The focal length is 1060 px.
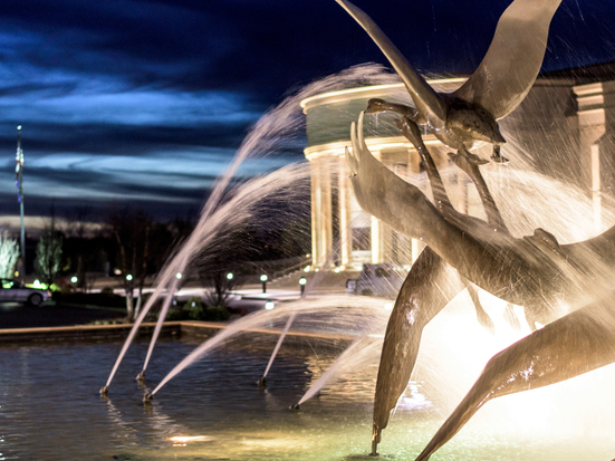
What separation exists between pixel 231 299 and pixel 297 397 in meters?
29.0

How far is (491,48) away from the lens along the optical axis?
26.1 ft

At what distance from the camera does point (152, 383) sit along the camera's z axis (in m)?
15.6

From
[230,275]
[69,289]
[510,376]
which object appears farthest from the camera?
[69,289]

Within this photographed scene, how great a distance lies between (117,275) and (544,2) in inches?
2909

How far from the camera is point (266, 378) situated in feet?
51.3

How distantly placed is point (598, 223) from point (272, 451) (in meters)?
20.6

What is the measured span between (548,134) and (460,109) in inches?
1709

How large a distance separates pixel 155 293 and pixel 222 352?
4.74 metres

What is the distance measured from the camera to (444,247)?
745 centimetres

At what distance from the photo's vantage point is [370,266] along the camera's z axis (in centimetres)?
4500

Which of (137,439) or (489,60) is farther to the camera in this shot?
(137,439)

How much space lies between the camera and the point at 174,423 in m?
11.7

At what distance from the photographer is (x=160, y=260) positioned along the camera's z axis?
49229 millimetres

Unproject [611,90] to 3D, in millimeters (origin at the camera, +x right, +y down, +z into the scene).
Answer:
(13172, -6050, 45498)

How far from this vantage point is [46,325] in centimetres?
3195

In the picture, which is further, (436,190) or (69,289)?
(69,289)

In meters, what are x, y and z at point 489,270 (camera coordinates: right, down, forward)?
(1.28, 0.28, 7.45)

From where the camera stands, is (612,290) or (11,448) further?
(11,448)

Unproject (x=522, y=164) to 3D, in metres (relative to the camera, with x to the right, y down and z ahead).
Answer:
(3.94, -1.20, 19.29)

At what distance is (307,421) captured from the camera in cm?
1173

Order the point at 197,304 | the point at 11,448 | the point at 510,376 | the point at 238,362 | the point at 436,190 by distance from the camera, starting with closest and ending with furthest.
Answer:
the point at 510,376, the point at 436,190, the point at 11,448, the point at 238,362, the point at 197,304

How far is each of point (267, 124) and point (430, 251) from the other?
4288 millimetres
